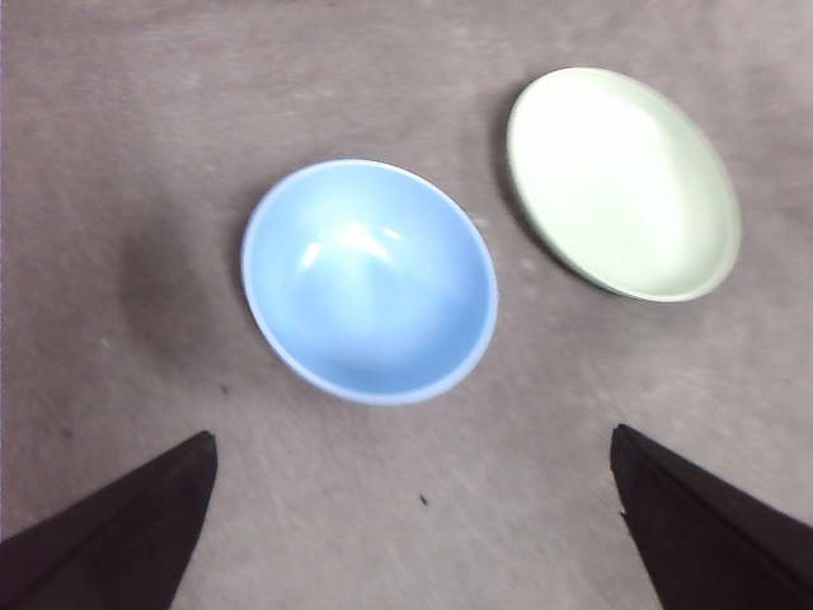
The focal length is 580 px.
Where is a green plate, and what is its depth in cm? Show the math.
Pixel: (625, 189)
Edges: (525, 89), (719, 283)
Apparent span = sqrt((719 - 525)^2 + (283 - 89)^2) = 274 px
Real span ≈ 20.4 cm
Depth = focal length * real span / apparent span = 580 * 20.4 / 274 = 43.2 cm
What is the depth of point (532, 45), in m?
0.49
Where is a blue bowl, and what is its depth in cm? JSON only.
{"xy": [371, 282], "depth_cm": 34.9}
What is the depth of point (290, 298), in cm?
32.4
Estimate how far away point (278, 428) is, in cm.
31.0
